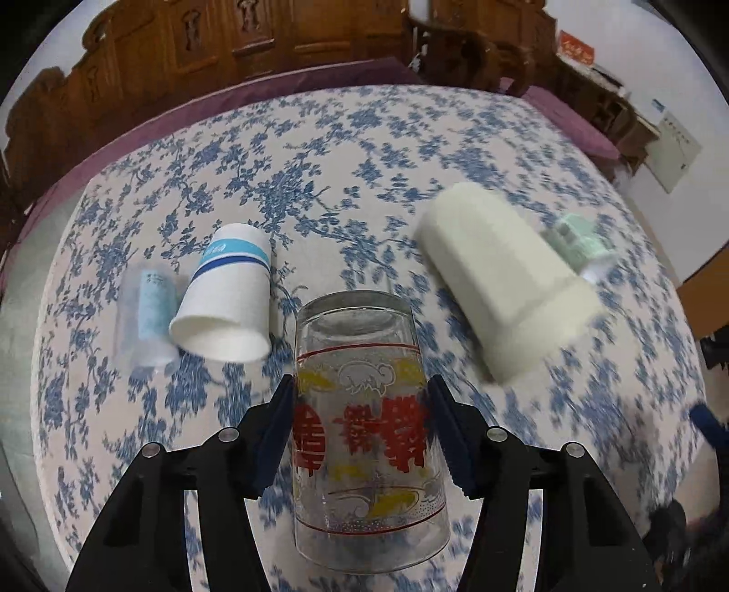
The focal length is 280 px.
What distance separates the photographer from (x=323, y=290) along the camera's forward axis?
8.65 inches

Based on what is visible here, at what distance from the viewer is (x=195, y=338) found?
0.545 ft

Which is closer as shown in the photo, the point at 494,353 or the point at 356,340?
the point at 356,340

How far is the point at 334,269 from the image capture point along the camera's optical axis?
0.746ft

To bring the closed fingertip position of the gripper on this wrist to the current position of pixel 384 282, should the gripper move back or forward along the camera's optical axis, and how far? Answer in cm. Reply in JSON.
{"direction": "forward", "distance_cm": 9.2}

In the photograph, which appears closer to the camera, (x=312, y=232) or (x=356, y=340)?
(x=356, y=340)

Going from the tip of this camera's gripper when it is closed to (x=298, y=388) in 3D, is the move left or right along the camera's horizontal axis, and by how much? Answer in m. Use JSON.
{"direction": "left", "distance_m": 0.025}

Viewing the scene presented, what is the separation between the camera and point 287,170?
0.930ft

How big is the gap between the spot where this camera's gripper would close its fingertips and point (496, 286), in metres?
0.093

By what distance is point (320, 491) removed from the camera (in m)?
0.079

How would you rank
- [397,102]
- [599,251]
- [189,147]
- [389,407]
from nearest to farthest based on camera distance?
[389,407], [599,251], [189,147], [397,102]

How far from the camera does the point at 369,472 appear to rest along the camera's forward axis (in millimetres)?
79

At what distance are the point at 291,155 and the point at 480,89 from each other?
1.788ft

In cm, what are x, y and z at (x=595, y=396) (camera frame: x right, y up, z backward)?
(21.2, -7.9, -18.2)

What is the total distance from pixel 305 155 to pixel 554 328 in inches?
12.26

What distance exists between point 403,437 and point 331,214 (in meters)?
0.217

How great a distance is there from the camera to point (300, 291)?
219mm

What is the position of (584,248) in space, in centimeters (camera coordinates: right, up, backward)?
(19.7, 5.5, -18.9)

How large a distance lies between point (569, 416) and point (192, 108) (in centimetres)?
116.6

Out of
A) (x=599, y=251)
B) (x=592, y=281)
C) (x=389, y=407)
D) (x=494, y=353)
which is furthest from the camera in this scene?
(x=592, y=281)

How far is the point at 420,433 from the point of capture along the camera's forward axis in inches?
3.54

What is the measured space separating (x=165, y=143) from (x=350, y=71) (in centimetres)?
68.6

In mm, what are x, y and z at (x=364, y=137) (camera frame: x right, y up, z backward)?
(1, 222, -314)

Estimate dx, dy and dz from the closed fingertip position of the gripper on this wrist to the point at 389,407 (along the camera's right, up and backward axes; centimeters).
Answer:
(0.9, 0.2, 4.1)

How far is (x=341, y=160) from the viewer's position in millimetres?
291

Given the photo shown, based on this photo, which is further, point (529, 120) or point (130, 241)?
point (529, 120)

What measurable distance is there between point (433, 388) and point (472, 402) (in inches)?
4.11
